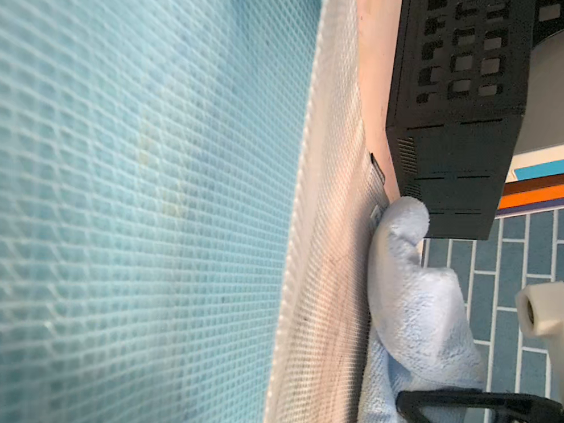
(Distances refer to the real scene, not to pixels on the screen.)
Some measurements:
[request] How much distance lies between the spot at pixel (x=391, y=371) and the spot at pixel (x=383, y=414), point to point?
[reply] 1.0 inches.
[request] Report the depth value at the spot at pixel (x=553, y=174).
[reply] 14.6 inches.
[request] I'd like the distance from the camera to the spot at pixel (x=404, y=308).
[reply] 9.2 inches.
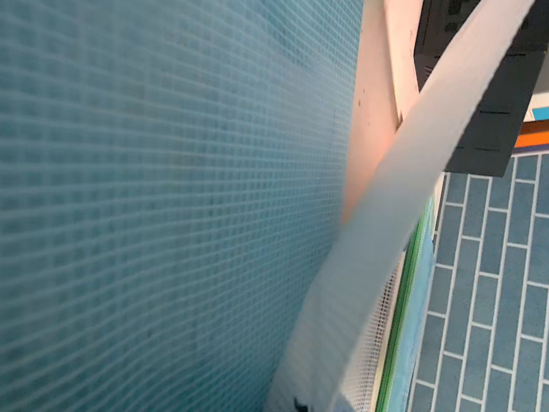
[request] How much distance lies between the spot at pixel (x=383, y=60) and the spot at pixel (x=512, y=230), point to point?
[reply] 24.5 inches.
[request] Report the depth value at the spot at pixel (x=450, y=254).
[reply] 28.2 inches.
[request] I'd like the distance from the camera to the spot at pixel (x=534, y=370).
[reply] 24.0 inches.
